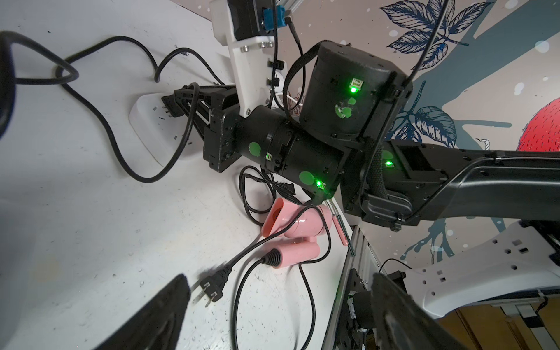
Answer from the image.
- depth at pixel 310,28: 63.6 centimeters
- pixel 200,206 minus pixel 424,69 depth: -23.2 centimeters
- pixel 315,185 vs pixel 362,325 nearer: pixel 315,185
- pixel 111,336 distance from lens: 6.2 centimeters
